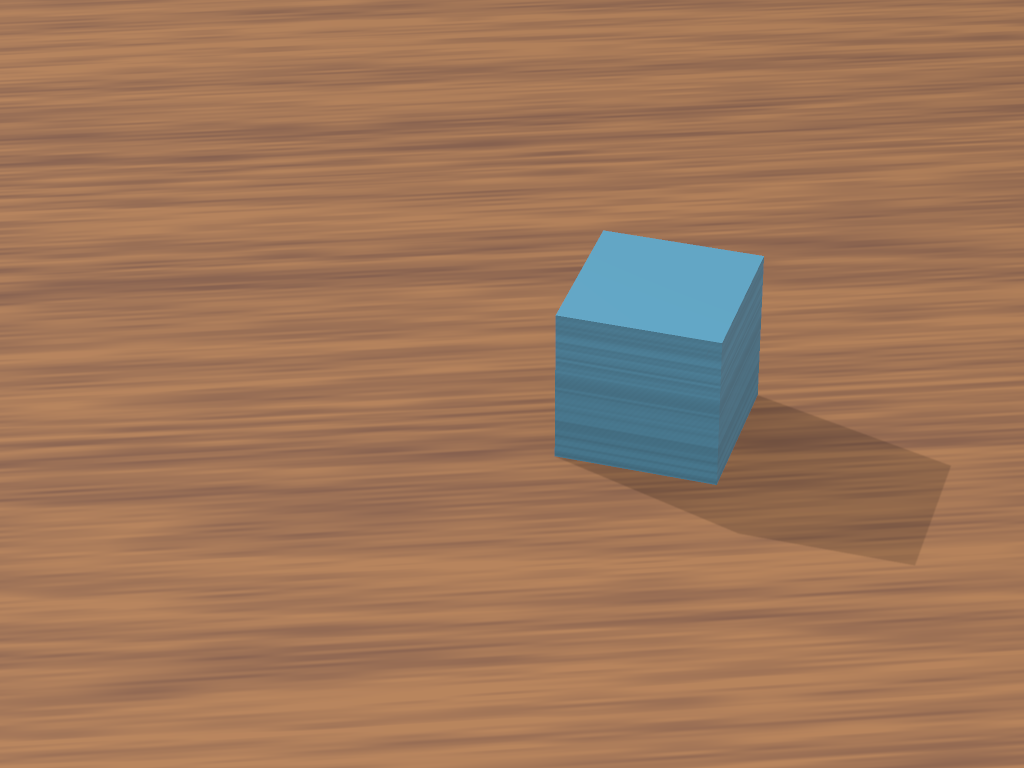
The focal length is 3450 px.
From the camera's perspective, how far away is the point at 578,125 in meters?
0.875

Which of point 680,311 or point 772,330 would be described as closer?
point 680,311

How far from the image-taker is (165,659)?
694mm

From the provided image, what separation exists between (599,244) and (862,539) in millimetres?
89

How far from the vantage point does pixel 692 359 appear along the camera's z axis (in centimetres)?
72.8

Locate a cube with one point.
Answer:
(658, 356)

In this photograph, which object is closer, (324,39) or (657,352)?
(657,352)

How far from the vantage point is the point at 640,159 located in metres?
0.861

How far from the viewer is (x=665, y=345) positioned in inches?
28.68

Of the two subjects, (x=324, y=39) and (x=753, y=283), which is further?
(x=324, y=39)

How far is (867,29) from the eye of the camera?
0.918m

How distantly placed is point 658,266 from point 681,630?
0.089 meters

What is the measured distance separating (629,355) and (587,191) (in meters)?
0.122

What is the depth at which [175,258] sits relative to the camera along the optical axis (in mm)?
822

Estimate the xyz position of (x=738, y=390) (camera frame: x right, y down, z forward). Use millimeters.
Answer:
(49, 1, 750)

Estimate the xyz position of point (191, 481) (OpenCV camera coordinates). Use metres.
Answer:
(-0.069, 0.021, 0.746)

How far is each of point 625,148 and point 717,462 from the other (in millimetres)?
147

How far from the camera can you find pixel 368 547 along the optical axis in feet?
2.380
